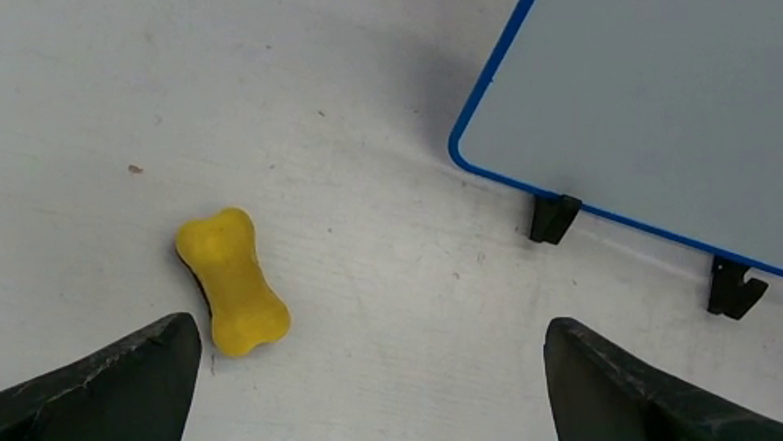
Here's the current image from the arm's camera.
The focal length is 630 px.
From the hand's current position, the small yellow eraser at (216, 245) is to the left.
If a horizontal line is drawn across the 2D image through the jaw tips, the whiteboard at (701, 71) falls above it.
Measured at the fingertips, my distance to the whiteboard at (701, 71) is 11 inches.
